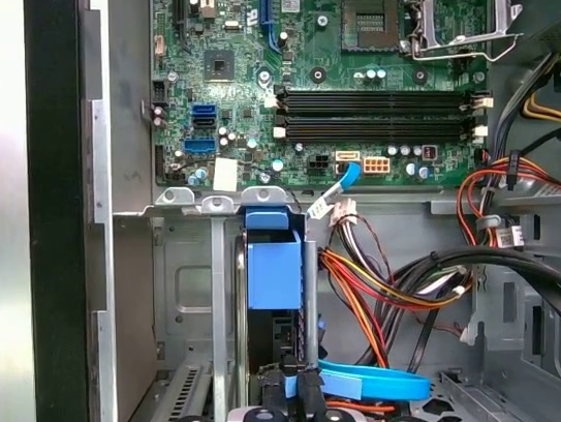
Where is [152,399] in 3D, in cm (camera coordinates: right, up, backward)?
(-8.2, -12.0, -25.1)

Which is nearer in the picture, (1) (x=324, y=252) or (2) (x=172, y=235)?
(1) (x=324, y=252)

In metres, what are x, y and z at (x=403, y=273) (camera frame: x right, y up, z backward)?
(0.081, -0.042, -0.272)

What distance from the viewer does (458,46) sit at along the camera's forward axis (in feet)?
0.997

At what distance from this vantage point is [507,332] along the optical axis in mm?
265

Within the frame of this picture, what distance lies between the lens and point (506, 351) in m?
0.284

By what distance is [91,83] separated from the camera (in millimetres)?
145

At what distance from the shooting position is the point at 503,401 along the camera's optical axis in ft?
0.925

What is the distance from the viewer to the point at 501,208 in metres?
0.283

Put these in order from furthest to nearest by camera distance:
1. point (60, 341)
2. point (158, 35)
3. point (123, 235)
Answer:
point (158, 35), point (123, 235), point (60, 341)

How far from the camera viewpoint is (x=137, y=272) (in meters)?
0.264

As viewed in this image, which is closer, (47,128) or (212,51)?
(47,128)

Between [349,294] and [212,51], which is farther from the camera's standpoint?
[212,51]

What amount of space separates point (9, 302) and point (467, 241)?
1.141ft

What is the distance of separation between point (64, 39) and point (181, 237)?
0.188 meters

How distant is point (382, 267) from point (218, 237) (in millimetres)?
186

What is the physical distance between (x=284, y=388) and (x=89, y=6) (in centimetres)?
15.1

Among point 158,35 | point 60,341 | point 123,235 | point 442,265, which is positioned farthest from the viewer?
point 158,35

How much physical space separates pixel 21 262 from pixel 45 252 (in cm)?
20.8

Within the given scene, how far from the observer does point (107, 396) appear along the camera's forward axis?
0.145m

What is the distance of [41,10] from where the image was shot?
13.9cm

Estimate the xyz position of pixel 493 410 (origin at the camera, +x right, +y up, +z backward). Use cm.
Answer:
(14.3, -13.3, -27.1)

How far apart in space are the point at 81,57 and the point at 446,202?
0.263m
